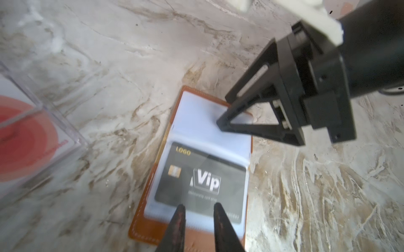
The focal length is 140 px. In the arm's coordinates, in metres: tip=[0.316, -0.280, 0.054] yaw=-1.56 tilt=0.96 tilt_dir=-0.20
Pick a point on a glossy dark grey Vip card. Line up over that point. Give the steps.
Glossy dark grey Vip card: pixel (203, 181)
Spot straight below the gripper: (184, 212)
Error right in the image ≈ 0.016 m
Error up in the image ≈ 0.026 m
Image right, in the arm's axes = (cos(yaw), sin(yaw)) = (cos(-1.56), sin(-1.56)) = (0.011, -1.000)
Image up, in the arm's axes = (-sin(yaw), cos(yaw)) = (1.000, 0.011)
Move = error right × image right + error up × image up = 0.016 × (0.011, -1.000) + 0.026 × (1.000, 0.011) = (0.026, -0.016) m
New position = tip + move = (0.316, -0.280) + (0.026, -0.016) = (0.342, -0.296) m
Distance to move = √(0.026² + (-0.016)²) = 0.031 m
Lined up before the move (within 0.02 m)? 0.031 ≥ 0.02, so no
